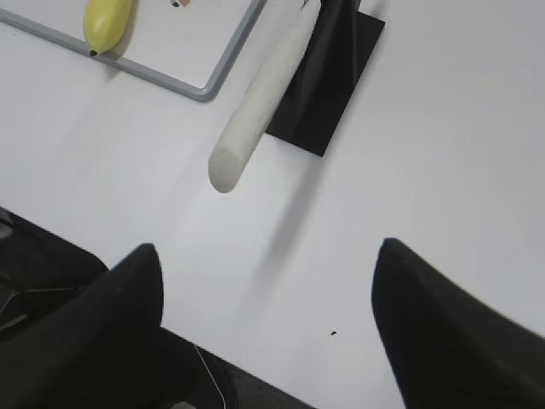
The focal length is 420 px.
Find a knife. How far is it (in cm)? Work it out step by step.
Position in the image: (260, 106)
Endpoints: (250, 86), (280, 102)
Size in the image = √((280 − 250)² + (102 − 86)²) = 34 px
Real size ≈ 1.8 cm
Distance from the camera = focal length × real size / size in the image = 420 × 1.8 / 34 = 22.2 cm
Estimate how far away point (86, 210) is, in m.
0.354
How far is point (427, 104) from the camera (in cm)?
38.3
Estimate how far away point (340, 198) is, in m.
0.358
